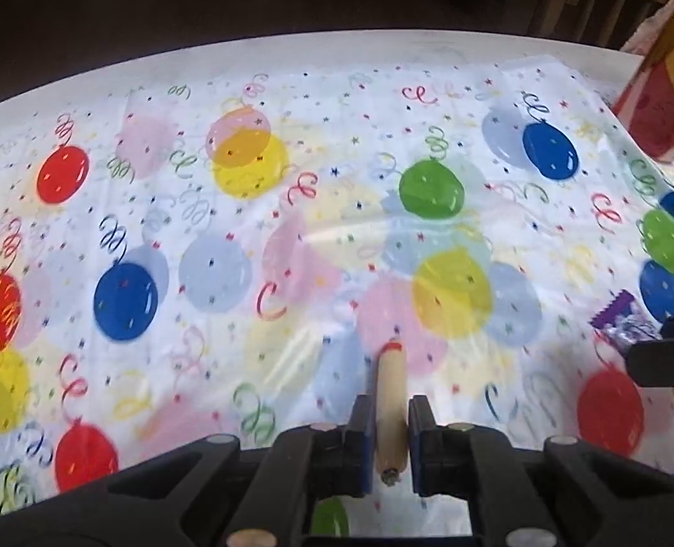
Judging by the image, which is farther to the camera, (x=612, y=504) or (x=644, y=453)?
(x=644, y=453)

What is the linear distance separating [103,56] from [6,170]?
1459 mm

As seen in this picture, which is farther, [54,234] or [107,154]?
[107,154]

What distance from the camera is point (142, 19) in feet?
4.942

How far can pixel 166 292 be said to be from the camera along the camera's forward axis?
0.233 metres

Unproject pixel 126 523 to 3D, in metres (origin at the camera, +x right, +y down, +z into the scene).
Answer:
(-0.034, 0.038, 0.061)

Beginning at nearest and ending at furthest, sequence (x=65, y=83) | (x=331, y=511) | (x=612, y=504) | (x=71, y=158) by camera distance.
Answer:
1. (x=612, y=504)
2. (x=331, y=511)
3. (x=71, y=158)
4. (x=65, y=83)

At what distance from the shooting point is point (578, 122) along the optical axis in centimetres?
29.9

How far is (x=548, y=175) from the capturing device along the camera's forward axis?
27.7 cm

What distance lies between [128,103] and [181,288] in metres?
0.156

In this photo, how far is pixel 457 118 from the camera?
29.6cm

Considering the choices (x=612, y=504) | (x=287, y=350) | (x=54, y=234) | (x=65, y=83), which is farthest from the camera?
(x=65, y=83)

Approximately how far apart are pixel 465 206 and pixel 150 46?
1.563 m

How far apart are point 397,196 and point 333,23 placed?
1.457 meters

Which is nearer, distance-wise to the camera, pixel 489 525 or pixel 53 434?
pixel 489 525

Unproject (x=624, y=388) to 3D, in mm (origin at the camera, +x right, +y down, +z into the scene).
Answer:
(152, 61, 214)

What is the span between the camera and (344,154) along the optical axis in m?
0.276

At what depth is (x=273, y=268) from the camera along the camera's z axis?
241 mm

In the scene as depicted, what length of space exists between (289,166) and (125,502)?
0.228 m

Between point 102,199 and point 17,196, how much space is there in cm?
7.3

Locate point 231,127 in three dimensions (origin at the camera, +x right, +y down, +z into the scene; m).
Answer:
(-0.068, -0.092, 0.286)

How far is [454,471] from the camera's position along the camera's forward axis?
0.097 metres

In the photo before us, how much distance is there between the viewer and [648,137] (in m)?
0.281
